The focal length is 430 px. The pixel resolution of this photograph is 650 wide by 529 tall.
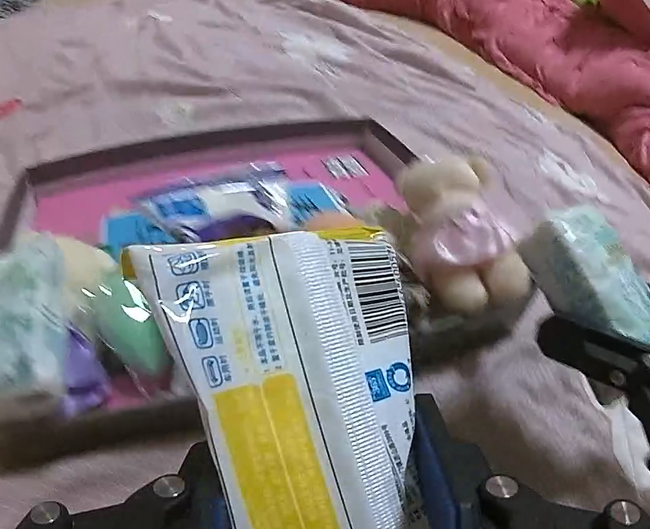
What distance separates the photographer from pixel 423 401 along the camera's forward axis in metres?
0.108

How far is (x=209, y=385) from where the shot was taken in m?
0.084

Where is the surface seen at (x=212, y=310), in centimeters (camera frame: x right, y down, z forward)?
(-2.4, 1.0, 8.9)

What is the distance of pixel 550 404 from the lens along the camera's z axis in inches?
8.31

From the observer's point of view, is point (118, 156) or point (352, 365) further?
point (118, 156)

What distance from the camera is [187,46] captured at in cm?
51.3

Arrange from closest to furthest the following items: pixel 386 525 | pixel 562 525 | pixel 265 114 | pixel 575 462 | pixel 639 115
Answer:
pixel 562 525, pixel 386 525, pixel 575 462, pixel 265 114, pixel 639 115

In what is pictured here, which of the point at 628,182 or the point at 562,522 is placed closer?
the point at 562,522

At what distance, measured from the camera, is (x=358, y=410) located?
0.317 ft

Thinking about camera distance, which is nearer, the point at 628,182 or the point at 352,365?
the point at 352,365

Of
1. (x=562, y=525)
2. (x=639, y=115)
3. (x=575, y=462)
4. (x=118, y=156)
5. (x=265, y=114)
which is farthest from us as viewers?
(x=639, y=115)

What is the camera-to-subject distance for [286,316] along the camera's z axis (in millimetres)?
97

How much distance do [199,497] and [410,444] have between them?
0.175 feet

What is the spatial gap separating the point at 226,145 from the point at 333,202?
103 mm

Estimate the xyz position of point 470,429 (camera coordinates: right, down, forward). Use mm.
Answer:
(74, 83, 196)

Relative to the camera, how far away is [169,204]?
0.171 meters

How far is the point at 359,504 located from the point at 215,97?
419mm

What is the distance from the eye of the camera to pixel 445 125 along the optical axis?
1.447 feet

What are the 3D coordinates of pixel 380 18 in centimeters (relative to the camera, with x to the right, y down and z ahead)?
(12.3, -56.9, 86.4)

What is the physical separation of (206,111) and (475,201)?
286 mm

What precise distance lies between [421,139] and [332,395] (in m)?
0.360

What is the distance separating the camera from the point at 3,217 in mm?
225

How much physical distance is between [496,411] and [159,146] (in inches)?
11.87
